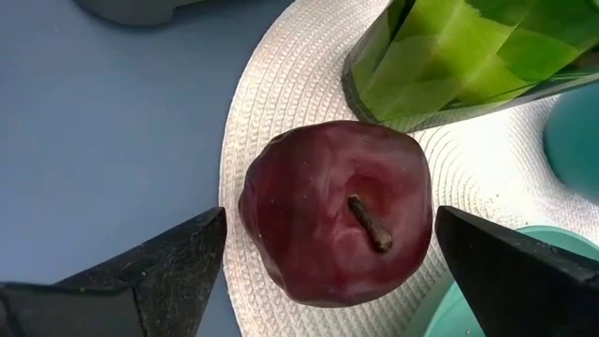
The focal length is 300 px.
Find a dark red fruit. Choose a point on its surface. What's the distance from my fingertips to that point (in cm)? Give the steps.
Where the fingertips would meet: at (330, 224), depth ≈ 11.0 cm
Dark red fruit: at (336, 214), depth ≈ 8.6 cm
Forward = object depth − fingertip depth = 8.6 − 11.0 = -2.4 cm
Right of the fingertips ≈ 0.0 cm
Down from the fingertips ≈ -0.7 cm
Straight-line distance = √(forward² + right² + down²) = √((-2.4)² + 0.0² + (-0.7)²) = 2.5 cm
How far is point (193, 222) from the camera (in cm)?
9.1
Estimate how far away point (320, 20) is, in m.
0.187
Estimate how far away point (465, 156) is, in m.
0.217
